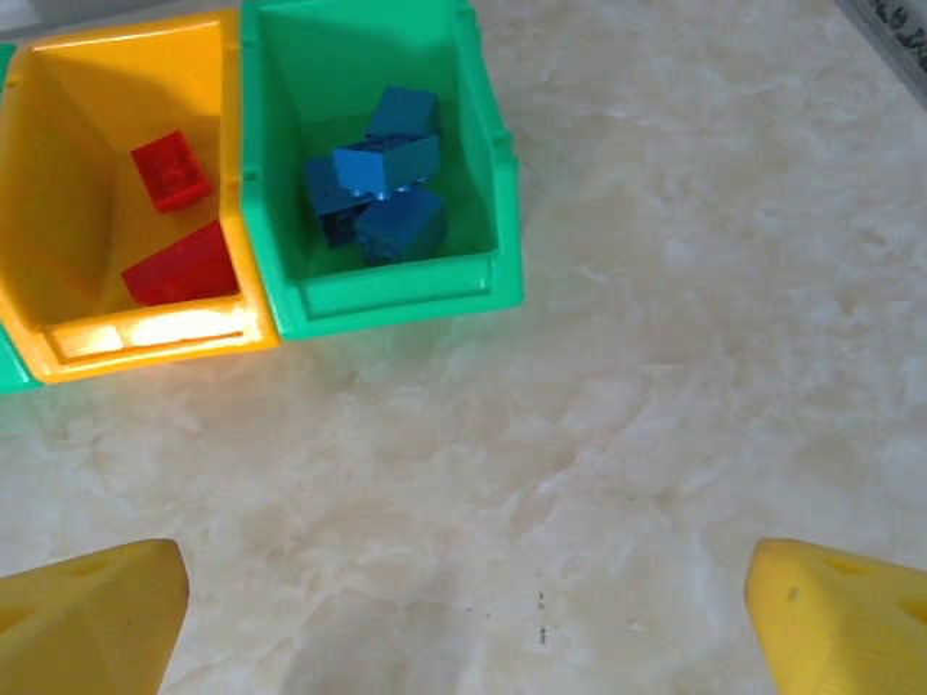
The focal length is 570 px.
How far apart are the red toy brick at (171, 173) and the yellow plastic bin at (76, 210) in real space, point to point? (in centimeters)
5.4 centimeters.
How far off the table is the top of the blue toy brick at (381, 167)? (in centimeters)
7.1 centimeters.
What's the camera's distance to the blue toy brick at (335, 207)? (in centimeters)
29.8 centimeters.
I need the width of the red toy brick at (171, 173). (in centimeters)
3.2 centimeters.
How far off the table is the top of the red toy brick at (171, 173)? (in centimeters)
2.8 centimeters.
